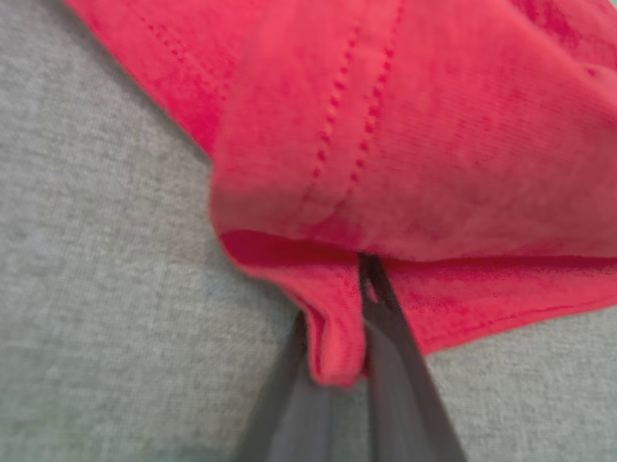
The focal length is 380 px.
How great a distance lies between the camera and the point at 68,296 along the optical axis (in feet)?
0.23

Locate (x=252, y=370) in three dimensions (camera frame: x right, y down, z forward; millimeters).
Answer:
(-10, 26, 73)

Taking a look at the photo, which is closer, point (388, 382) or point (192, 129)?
point (388, 382)

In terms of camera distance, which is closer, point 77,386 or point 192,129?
point 77,386

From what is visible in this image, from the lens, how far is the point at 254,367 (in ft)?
0.24

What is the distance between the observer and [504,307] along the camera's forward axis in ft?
0.32

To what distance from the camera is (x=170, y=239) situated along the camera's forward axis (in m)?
0.08

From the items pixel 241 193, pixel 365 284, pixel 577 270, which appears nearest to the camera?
pixel 241 193

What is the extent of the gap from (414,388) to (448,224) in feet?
0.10

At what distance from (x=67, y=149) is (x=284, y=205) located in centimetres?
4.7

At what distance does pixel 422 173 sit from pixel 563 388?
3.01 inches

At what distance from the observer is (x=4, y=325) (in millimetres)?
64

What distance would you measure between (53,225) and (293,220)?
0.145 feet

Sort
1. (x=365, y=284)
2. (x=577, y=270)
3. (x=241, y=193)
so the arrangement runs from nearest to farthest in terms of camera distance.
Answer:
(x=241, y=193) < (x=365, y=284) < (x=577, y=270)

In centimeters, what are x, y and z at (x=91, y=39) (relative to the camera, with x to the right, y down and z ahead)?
(-4.9, -4.4, 8.9)

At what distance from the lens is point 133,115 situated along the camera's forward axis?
0.275ft

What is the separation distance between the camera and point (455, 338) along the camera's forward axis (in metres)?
0.09

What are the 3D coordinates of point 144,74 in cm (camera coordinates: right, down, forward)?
(-3.6, -3.5, 8.7)

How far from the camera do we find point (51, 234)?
0.233 feet

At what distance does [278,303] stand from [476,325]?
0.168ft

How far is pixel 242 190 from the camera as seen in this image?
62 mm

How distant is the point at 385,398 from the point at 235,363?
0.03 metres
